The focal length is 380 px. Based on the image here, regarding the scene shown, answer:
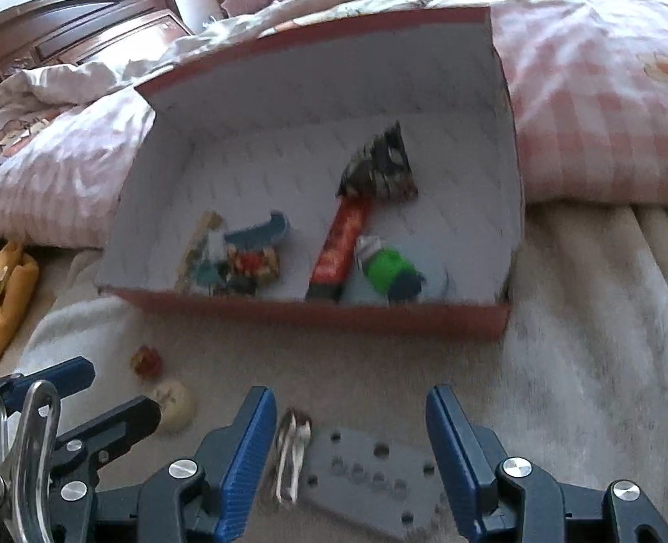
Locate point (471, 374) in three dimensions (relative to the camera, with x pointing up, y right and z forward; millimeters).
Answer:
(-50, 68, 176)

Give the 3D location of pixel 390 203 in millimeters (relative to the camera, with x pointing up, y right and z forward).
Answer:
(44, 35, 239)

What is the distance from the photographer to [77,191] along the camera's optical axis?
36.9 cm

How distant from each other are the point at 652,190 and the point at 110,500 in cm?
31.2

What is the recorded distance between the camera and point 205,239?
0.26m

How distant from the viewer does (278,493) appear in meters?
0.15

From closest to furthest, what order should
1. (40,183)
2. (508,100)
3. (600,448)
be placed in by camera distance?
1. (600,448)
2. (508,100)
3. (40,183)

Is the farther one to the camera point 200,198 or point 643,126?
point 200,198

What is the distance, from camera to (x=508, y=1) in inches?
11.09

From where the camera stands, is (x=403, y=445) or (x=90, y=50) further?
(x=90, y=50)

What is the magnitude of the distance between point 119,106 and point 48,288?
265mm

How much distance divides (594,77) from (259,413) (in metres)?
0.30

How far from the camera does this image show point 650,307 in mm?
148

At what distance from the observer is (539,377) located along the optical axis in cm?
16.3

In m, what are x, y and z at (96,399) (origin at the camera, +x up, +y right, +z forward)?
(-0.090, -0.177, 0.232)

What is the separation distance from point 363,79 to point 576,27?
204 mm

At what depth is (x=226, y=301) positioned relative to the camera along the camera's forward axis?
0.20 metres

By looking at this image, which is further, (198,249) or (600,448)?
(198,249)

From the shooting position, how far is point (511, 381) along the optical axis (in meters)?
0.17

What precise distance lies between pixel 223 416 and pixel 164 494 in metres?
0.14

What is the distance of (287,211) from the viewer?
267 mm

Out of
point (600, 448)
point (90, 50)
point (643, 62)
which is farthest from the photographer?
point (90, 50)

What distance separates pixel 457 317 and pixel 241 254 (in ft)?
0.47
